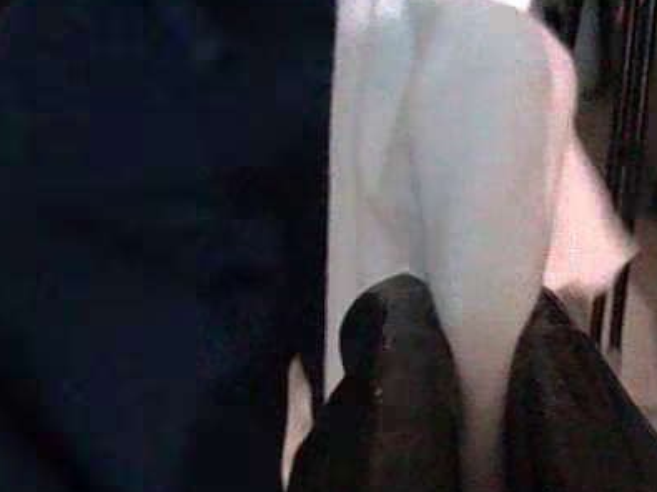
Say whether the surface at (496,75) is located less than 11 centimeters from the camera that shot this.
Yes.
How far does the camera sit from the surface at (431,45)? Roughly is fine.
10 centimeters.
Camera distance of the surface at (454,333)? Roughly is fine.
7 centimeters.
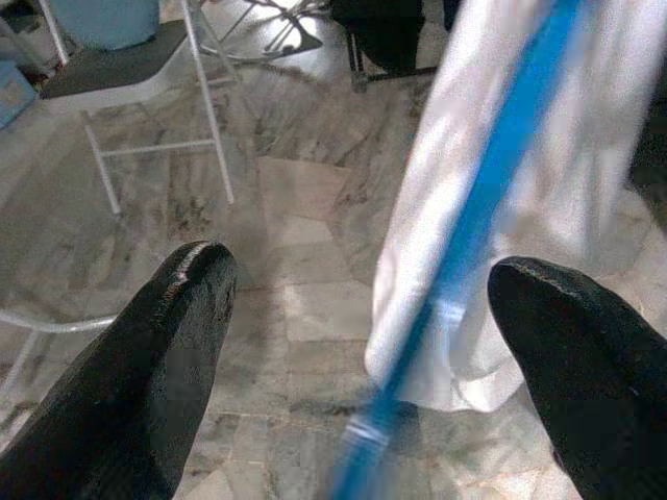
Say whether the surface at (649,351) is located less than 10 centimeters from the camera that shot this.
Yes.
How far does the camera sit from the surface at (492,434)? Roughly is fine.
77 centimeters.
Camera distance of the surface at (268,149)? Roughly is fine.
136 centimeters.
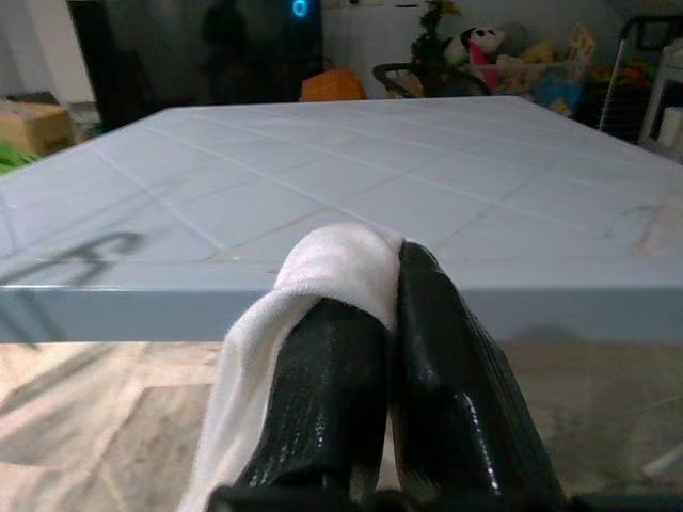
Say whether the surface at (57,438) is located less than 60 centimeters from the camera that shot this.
No.
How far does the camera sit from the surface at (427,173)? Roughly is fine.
45 centimeters.
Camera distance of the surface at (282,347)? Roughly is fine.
7 centimeters.
